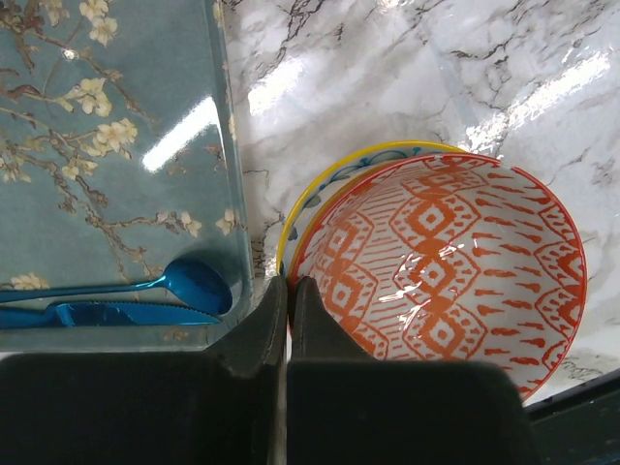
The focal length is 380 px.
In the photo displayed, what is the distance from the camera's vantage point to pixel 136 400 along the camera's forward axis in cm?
3.1

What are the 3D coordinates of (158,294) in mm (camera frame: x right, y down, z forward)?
(-103, 39, 252)

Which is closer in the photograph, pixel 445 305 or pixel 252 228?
pixel 445 305

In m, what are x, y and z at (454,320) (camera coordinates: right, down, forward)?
(0.072, 0.042, 0.191)

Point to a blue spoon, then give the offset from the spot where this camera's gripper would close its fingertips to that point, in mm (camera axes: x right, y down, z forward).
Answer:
(189, 283), offset (-66, 8, 72)

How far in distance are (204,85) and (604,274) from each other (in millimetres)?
266

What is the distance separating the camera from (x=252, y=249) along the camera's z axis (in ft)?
0.795

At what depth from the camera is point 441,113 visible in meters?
0.206

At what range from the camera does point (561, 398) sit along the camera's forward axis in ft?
0.903

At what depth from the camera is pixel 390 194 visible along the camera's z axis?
177 millimetres

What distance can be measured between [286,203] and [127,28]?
0.124 meters

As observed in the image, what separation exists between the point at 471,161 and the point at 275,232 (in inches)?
4.93

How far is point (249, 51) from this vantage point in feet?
0.654

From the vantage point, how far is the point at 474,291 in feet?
0.614

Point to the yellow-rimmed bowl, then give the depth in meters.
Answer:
[322,189], 0.158 meters

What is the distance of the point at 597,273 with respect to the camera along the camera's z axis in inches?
9.31

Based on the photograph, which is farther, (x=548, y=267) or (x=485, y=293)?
(x=485, y=293)

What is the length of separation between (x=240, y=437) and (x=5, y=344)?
11.76 inches

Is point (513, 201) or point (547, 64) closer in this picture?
point (513, 201)
